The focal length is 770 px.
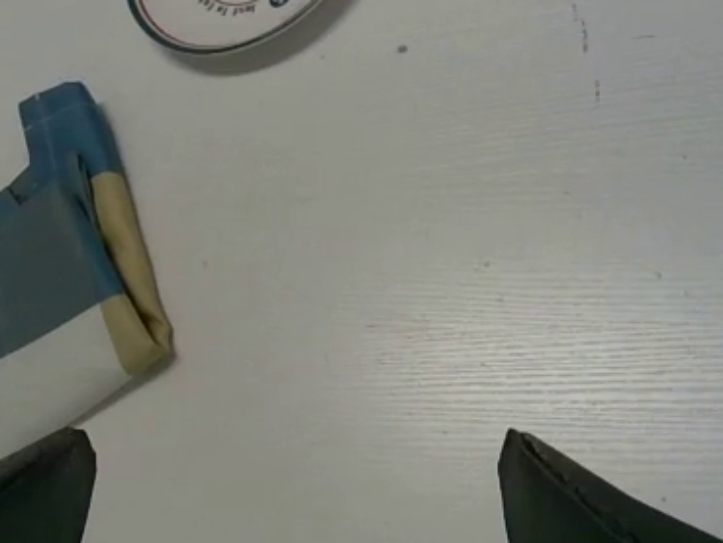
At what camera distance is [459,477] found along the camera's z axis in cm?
40.6

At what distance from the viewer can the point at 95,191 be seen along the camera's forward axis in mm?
540

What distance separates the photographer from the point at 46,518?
120 millimetres

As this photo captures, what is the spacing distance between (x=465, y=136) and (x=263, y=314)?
0.535 feet

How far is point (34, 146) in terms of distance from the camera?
0.585 meters

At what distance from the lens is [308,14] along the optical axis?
0.538 meters

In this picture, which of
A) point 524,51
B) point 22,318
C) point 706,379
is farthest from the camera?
point 22,318

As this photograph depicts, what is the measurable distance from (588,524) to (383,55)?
446mm

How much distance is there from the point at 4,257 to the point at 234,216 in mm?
170

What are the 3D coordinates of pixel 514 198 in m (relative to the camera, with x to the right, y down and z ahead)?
(0.086, -0.040, 0.447)

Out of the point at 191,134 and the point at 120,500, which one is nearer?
the point at 120,500

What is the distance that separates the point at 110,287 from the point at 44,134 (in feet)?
0.513

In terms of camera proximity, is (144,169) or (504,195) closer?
(504,195)

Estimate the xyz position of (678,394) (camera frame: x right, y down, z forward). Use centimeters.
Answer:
(15.8, 6.2, 38.2)

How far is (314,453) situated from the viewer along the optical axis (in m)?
0.439

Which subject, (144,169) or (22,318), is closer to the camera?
(22,318)

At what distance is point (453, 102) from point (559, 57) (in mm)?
65

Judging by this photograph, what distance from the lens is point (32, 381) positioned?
0.509 meters

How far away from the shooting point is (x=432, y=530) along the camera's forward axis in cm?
40.3

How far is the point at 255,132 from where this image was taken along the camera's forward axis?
53.0cm

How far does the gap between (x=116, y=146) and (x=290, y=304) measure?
8.02 inches

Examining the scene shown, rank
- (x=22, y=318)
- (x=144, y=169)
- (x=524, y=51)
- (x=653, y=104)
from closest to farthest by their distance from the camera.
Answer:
(x=653, y=104) → (x=524, y=51) → (x=22, y=318) → (x=144, y=169)

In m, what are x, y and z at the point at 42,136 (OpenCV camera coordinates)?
(-0.240, -0.101, 0.579)
